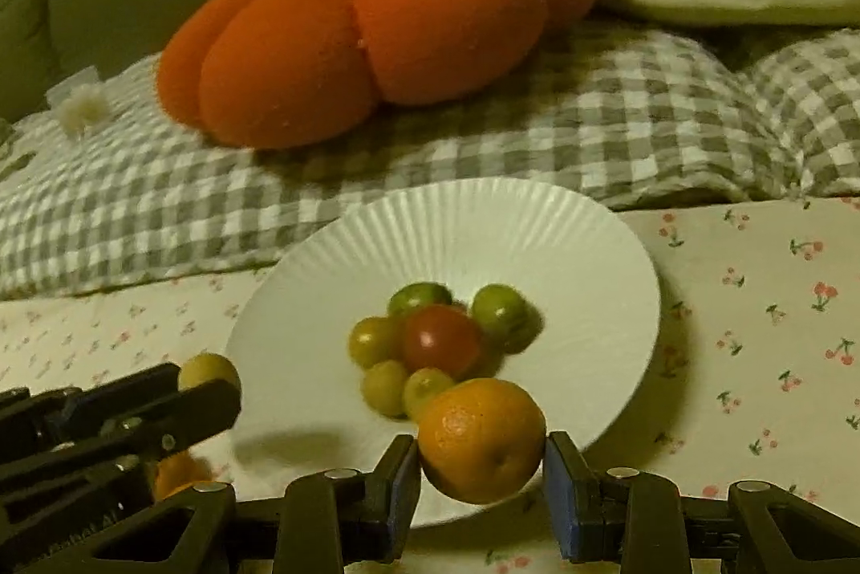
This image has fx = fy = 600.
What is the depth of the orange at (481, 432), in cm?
13.7
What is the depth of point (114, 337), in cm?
39.1
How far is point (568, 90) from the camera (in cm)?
38.2
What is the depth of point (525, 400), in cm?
13.7
